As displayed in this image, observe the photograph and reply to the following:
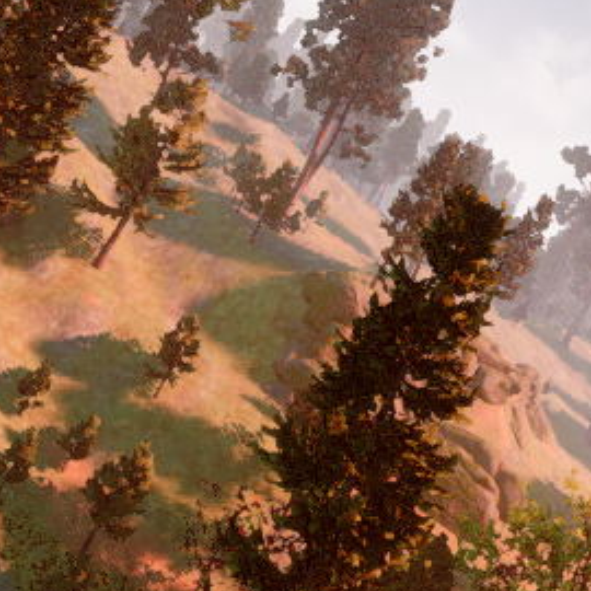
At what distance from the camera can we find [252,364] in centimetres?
5860

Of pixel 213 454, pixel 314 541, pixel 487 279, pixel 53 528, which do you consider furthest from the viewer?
pixel 213 454

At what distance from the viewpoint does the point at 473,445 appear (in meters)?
62.2

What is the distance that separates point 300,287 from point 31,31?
1218 inches

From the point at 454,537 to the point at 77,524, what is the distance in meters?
29.7

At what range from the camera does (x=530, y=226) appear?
74.3 m

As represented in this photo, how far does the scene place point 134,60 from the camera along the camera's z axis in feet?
234

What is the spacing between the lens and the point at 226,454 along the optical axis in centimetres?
4774

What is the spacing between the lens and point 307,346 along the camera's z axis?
5911 cm

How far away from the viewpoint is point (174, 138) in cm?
5117

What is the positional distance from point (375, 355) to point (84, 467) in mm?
22913

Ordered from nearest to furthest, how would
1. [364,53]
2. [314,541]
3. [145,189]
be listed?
1. [314,541]
2. [145,189]
3. [364,53]

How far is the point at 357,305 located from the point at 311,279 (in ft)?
18.9

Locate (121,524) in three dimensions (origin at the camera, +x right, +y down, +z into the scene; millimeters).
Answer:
(-8320, 11036, 37210)

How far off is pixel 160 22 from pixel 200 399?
43.7 metres

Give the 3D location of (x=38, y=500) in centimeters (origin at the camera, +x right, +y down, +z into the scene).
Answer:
(-1265, 1000, 3816)

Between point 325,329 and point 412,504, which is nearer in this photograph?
point 412,504

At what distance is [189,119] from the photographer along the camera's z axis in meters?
54.4

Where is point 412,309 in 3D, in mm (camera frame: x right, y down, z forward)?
(4834, 447, 27954)

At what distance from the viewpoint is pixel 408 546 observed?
88.6 ft

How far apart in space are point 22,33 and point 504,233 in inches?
1239

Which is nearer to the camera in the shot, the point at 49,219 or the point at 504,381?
the point at 49,219

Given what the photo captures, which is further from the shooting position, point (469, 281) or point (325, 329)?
point (325, 329)
